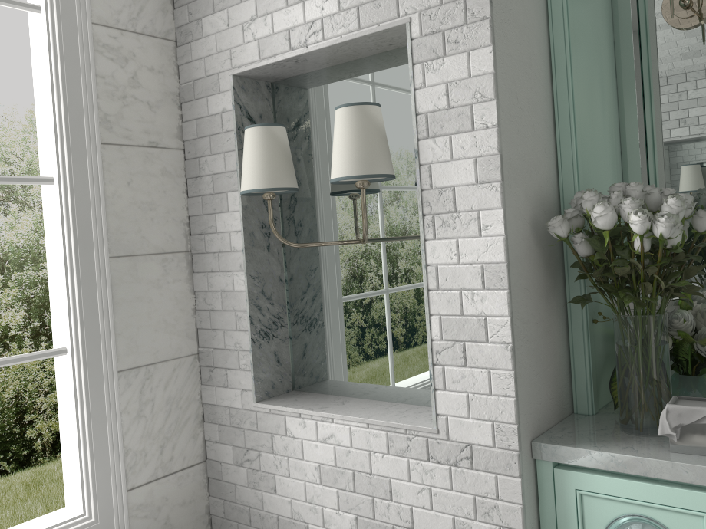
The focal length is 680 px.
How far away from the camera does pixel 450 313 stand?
1782 millimetres

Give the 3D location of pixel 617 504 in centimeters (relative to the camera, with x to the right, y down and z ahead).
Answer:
(63, 57, 164)

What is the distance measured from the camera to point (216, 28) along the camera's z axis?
225cm

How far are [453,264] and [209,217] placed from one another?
0.96 m

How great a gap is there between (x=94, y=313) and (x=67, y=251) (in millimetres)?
211

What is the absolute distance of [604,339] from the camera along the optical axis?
2046 mm

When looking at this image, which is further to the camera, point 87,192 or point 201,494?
point 201,494

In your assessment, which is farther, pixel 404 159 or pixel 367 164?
pixel 404 159

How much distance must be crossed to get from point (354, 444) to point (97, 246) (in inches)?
39.4

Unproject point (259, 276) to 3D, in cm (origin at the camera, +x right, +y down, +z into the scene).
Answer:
(-31, 4, 229)

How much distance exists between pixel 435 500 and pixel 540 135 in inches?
40.8

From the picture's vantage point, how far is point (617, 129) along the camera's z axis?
222cm

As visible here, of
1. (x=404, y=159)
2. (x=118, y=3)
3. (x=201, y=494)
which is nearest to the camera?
(x=404, y=159)

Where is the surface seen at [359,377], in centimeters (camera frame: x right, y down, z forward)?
(2, 37, 222)

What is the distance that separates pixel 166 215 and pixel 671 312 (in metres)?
1.62

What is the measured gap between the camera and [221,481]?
7.91 ft

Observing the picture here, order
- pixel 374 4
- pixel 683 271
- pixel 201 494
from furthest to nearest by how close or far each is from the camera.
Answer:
pixel 201 494, pixel 374 4, pixel 683 271

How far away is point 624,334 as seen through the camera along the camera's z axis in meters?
1.74

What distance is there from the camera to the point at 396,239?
2.09 m

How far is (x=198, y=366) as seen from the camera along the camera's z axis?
2432mm

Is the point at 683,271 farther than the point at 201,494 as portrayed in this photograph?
No

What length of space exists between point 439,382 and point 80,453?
1120 mm

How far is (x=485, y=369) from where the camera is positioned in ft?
5.69
